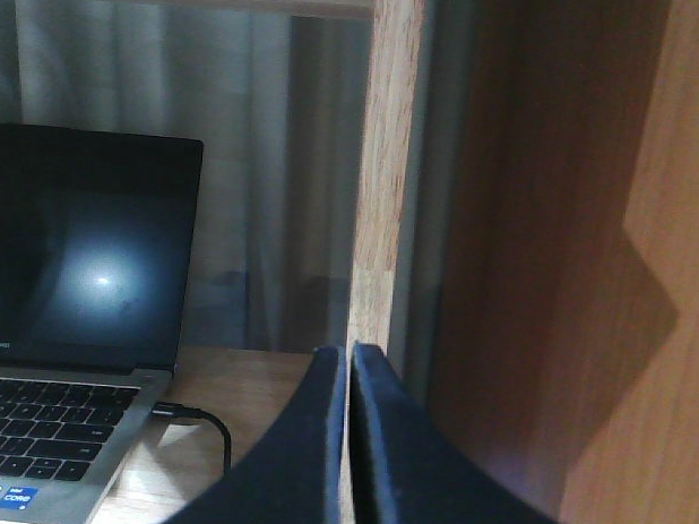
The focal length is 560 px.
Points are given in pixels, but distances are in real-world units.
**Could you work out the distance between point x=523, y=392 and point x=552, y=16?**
0.295 m

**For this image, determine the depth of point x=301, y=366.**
0.544 m

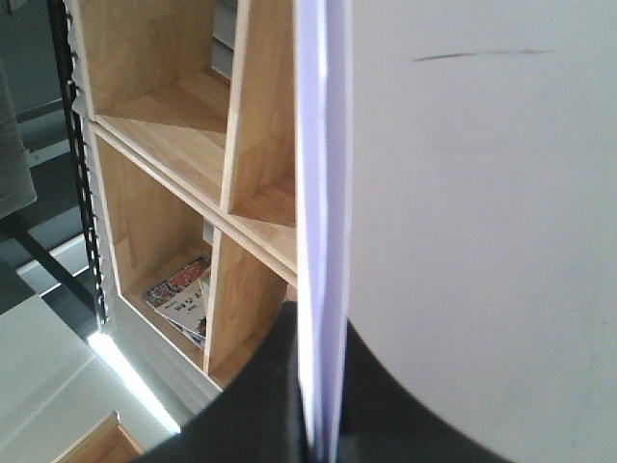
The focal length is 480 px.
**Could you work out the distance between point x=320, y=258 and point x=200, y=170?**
0.742 m

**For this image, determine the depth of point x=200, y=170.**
0.804 m

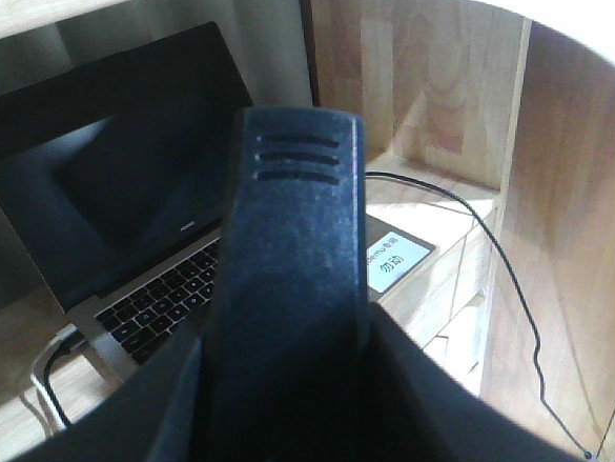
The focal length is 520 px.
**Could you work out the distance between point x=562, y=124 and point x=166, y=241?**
0.511 m

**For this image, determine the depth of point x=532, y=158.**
0.723 m

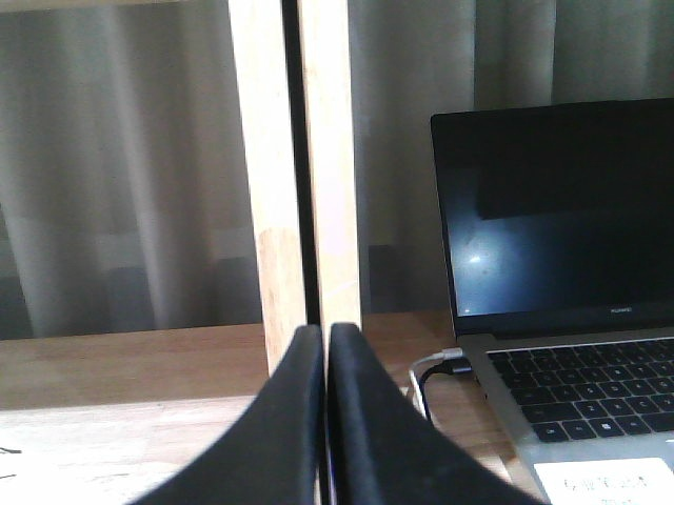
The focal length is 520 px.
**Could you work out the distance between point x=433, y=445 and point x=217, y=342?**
0.471 m

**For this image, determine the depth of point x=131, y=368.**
0.479 m

